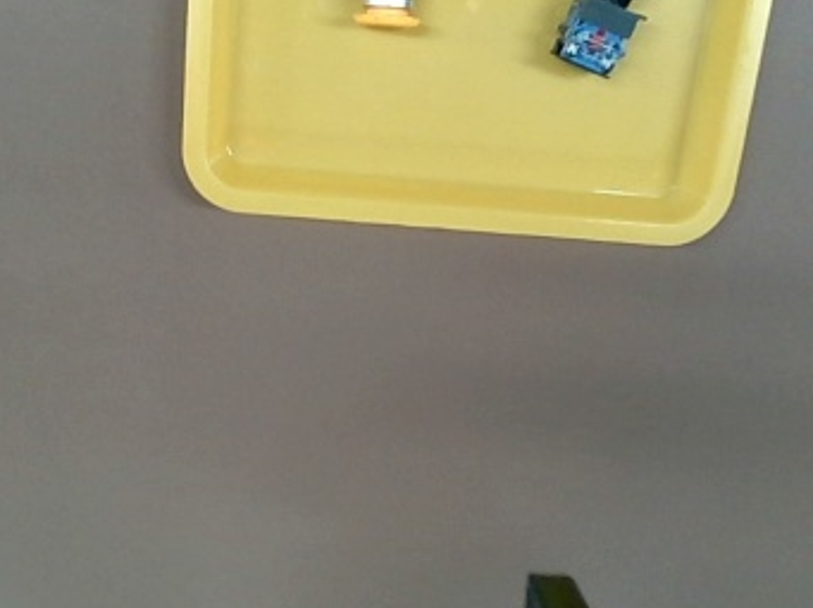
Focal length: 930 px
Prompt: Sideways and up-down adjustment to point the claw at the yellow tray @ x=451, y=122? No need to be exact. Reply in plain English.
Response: 95 mm right and 96 mm up to line up with the yellow tray.

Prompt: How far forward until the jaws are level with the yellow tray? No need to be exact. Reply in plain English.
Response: 423 mm along the approach axis.

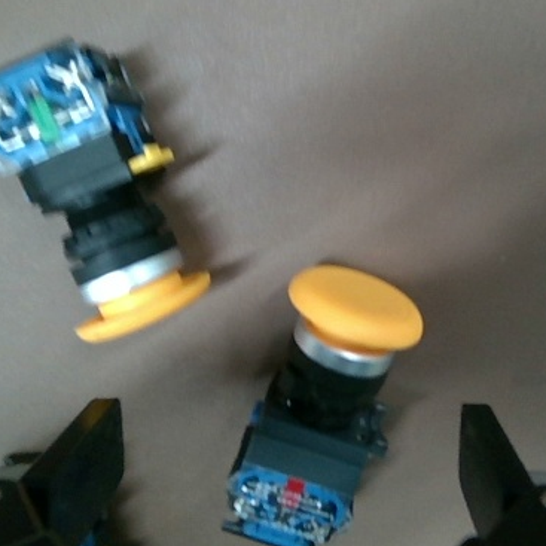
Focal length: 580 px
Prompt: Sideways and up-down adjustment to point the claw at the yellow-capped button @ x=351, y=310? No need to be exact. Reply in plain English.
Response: 15 mm right and 34 mm up to line up with the yellow-capped button @ x=351, y=310.

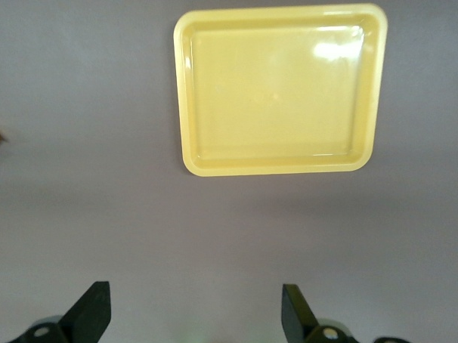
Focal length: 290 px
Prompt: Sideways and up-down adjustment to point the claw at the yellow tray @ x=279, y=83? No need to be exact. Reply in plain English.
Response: 120 mm right and 190 mm up to line up with the yellow tray.

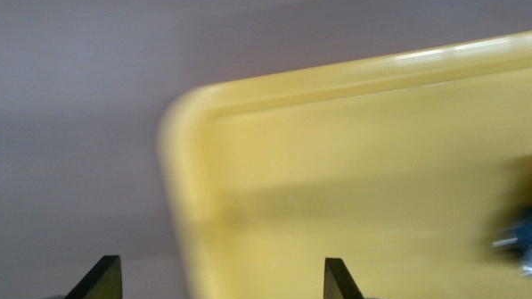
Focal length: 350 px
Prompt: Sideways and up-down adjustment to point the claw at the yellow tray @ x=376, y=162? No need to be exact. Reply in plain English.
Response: 101 mm right and 34 mm up to line up with the yellow tray.

